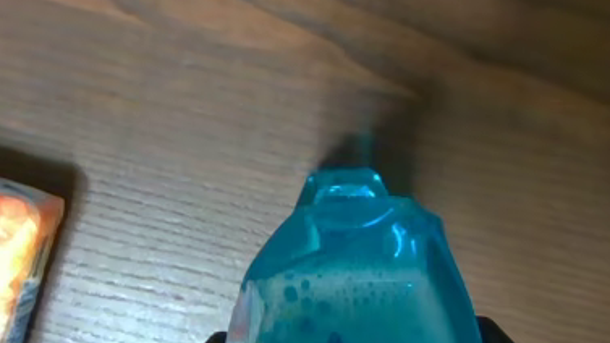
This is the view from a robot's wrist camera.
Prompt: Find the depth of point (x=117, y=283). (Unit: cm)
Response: 19.3 cm

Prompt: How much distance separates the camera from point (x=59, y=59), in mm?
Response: 188 mm

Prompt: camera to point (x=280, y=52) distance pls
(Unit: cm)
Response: 18.8 cm

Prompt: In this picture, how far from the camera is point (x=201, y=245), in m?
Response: 0.193 m

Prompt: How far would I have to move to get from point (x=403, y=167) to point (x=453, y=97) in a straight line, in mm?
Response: 32 mm

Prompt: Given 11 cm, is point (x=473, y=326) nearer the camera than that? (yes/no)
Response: yes

